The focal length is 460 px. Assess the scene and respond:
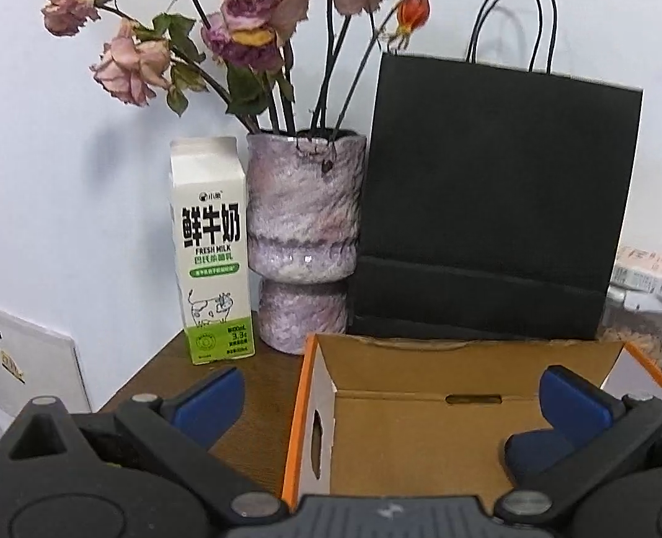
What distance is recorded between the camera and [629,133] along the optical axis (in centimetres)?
33.5

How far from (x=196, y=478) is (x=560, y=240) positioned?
40.5 cm

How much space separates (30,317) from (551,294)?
93.1 centimetres

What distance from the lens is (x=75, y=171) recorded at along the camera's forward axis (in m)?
0.653

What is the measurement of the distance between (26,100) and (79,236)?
26.5 cm

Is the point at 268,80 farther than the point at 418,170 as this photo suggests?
No

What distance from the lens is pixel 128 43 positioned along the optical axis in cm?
32.3

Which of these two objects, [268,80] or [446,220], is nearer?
[268,80]

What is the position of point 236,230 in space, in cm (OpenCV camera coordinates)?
(-9.4, -3.7, 44.9)

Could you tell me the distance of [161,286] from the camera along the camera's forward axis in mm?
676

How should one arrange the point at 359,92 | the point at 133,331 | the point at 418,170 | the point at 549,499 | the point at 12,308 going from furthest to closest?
the point at 12,308 > the point at 133,331 > the point at 359,92 > the point at 418,170 > the point at 549,499

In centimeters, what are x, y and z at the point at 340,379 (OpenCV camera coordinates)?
(0.8, 10.5, 43.4)

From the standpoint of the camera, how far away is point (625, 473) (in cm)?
6.6

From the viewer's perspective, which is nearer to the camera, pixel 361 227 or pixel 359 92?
pixel 361 227

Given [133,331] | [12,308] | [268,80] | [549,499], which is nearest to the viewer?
[549,499]

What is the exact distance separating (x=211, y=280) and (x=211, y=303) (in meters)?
0.025

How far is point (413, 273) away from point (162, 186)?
38.4 cm

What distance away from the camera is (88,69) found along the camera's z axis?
23.22 inches

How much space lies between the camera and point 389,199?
16.97 inches

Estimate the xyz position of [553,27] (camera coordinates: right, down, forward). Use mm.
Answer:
(235, -265, 411)

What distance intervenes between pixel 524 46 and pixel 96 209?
0.646 meters

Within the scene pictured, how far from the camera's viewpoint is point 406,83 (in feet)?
1.295

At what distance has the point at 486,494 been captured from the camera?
31.4cm
